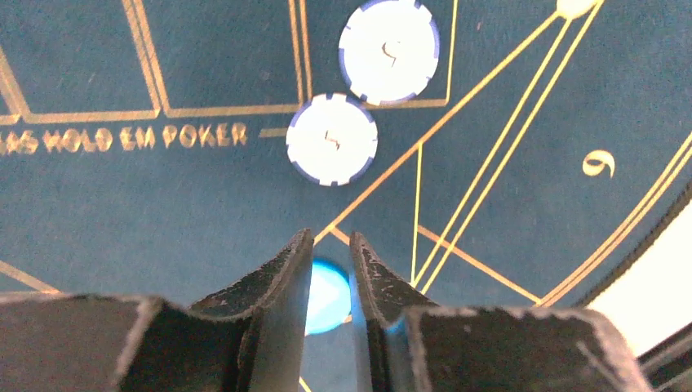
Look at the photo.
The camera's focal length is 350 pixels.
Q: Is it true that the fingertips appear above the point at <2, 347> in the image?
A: Yes.
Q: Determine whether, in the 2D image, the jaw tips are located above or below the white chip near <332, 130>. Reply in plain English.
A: The jaw tips appear below the white chip near <332, 130> in the 2D image.
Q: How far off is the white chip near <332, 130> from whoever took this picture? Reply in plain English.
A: The camera depth at the white chip near <332, 130> is 15.6 cm.
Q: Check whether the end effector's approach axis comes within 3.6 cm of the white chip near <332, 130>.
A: Yes
